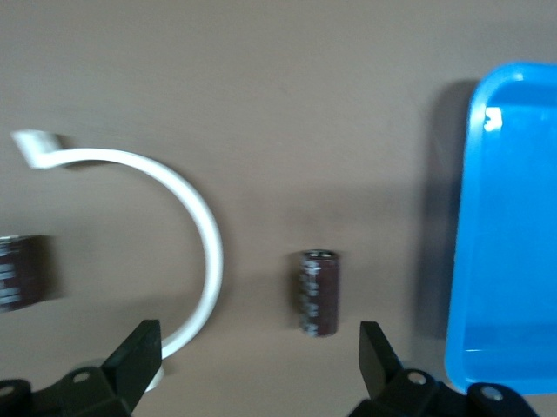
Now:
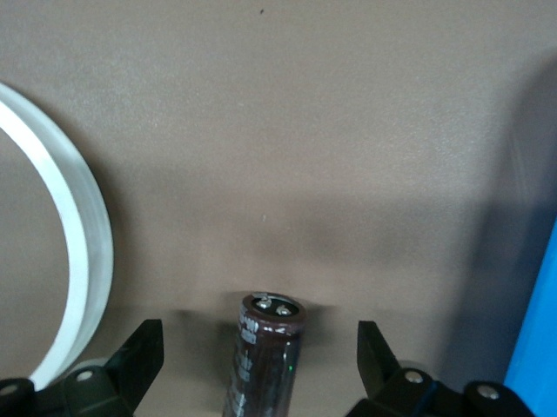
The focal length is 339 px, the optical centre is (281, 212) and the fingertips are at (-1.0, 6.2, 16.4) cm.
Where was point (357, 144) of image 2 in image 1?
[347, 154]
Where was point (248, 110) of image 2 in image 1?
[283, 146]
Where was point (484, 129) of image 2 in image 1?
[417, 132]
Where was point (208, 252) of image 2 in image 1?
[275, 232]
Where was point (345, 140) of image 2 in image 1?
[340, 152]
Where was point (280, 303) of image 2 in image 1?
[322, 252]
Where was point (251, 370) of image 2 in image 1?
[318, 289]
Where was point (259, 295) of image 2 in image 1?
[309, 251]
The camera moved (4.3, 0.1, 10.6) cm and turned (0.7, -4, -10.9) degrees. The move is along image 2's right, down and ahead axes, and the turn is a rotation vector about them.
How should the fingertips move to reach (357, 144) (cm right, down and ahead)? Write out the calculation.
Same point in image 1: (347, 154)
Lens distortion: small
Without the rotation = (347, 154) rotated by (-0.7, 4, 10.9) degrees = (381, 173)
Shift in y = 173 - 144 = 29 px
Pixels from centre = 173 - 212 = -39 px
Depth = (focal length * move down - pixels from centre * move ahead) / shift = (339 * 0.1 - (-39) * 10.6) / 29 = (33.9 - (-413.4)) / 29 = 447.3 / 29 = 15.4 cm
Right of the camera = (x - centre x) * depth / focal length = (357 - 281) * 15.4 / 339 = 3.5 cm
Down from the camera = (y - centre y) * depth / focal length = (144 - 212) * 15.4 / 339 = -3.1 cm
Offset = (right, down, depth) - fingertips = (3.5, -3.1, 15.4) - (-1.0, 6.2, 16.4) = (4.5, -9.3, -1.0) cm
If I closed now, would that point be between the fingertips? no
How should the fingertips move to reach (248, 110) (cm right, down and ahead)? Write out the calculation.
Same point in image 1: (283, 146)
Lens distortion: small
Without the rotation = (283, 146) rotated by (-0.7, 4, 10.9) degrees = (319, 154)
Shift in x = 319 - 248 = 71 px
Pixels from centre = 319 - 281 = 38 px
Depth = (focal length * move right - pixels from centre * move ahead) / shift = (339 * 4.3 - 38 * 10.6) / 71 = (1457.7 - 402.8) / 71 = 1054.9 / 71 = 14.9 cm
Right of the camera = (x - centre x) * depth / focal length = (248 - 281) * 14.9 / 339 = -1.5 cm
Down from the camera = (y - centre y) * depth / focal length = (110 - 212) * 14.9 / 339 = -4.5 cm
Offset = (right, down, depth) - fingertips = (-1.5, -4.5, 14.9) - (-1.0, 6.2, 16.4) = (-0.5, -10.7, -1.5) cm
If I closed now, would that point be between the fingertips? no
